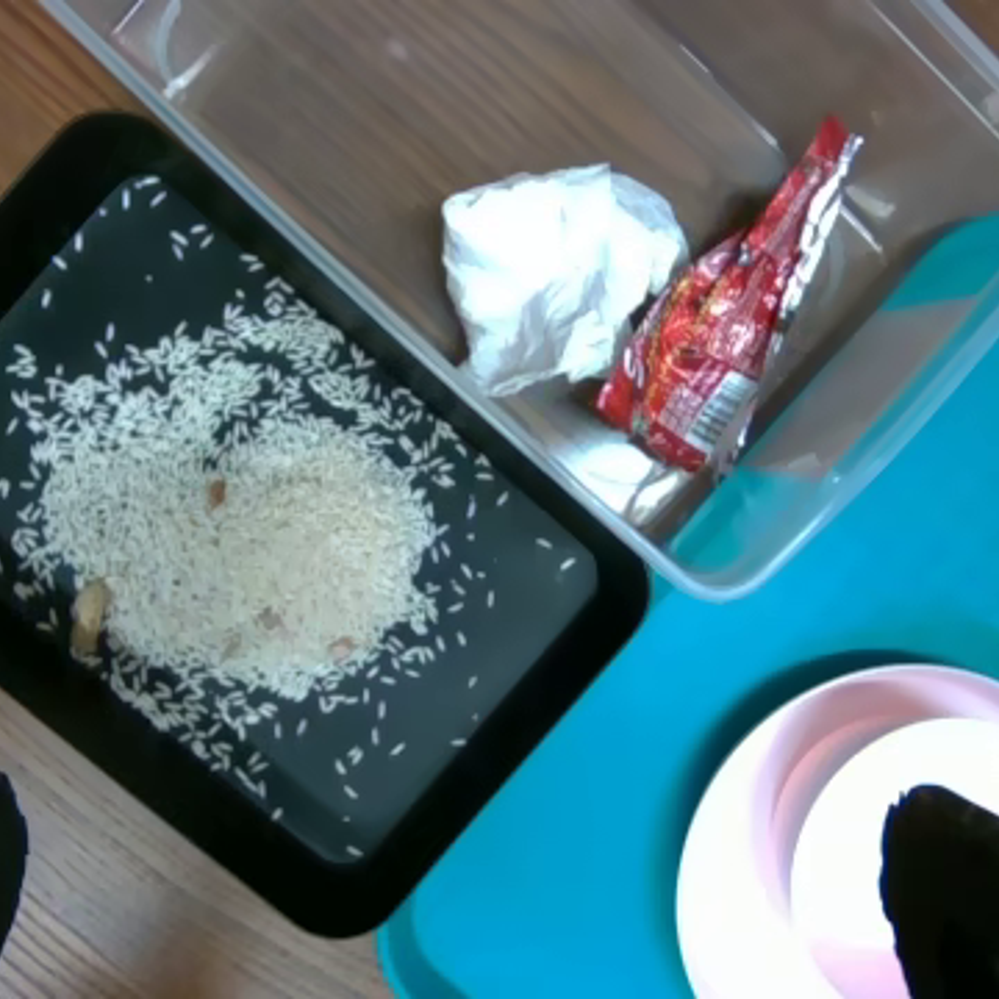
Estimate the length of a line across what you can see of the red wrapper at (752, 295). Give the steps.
Actual span ≈ 13.3 cm
Edge pixels: (649, 450), (859, 136)
Span in pixels = √((859 − 649)² + (450 − 136)²) = 378 px
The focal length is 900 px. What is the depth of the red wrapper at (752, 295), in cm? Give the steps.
Distance = focal length × actual span ÷ span in pixels = 900 × 13.3 ÷ 378 = 31.7 cm
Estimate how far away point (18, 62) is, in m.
0.346
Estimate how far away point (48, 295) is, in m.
0.348
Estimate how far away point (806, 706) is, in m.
0.352
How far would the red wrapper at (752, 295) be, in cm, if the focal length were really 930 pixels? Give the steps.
Distance = focal length × actual span ÷ span in pixels = 930 × 13.3 ÷ 378 = 32.7 cm
